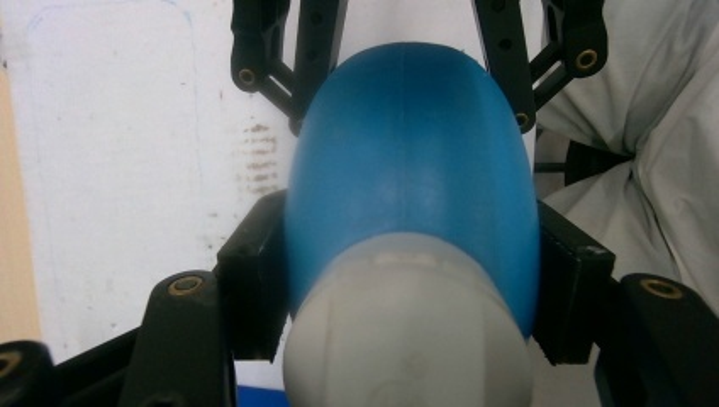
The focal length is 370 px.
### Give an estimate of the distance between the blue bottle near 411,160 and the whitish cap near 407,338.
approximately 3.2cm

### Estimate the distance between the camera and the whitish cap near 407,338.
approximately 5.5cm

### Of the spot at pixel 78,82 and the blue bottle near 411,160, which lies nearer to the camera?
the blue bottle near 411,160

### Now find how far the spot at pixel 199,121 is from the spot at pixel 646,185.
approximately 47.4cm

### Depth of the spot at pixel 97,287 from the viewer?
approximately 38.5cm

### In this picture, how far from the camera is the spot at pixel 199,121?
approximately 34.3cm

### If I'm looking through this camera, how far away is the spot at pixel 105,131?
approximately 36.0cm

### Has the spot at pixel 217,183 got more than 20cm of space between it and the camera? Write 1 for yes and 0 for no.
1

